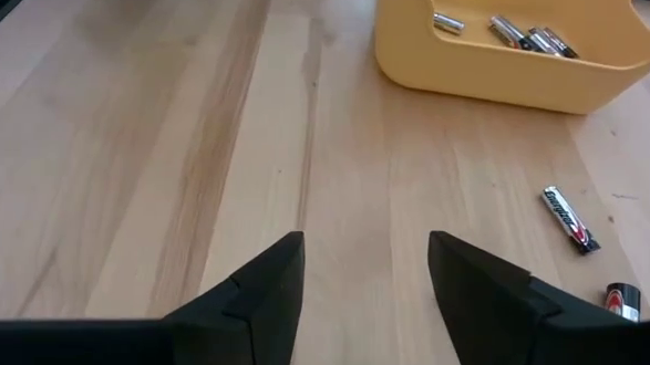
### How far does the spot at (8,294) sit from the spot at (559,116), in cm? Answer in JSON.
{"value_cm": 34.6}

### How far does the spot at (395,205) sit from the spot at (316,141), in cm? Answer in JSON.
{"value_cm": 6.4}

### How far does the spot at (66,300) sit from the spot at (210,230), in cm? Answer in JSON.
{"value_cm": 6.6}

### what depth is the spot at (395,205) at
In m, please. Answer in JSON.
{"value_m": 0.204}

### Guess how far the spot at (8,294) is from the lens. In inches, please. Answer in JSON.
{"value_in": 6.1}

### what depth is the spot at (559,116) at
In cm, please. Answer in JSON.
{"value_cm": 26.4}

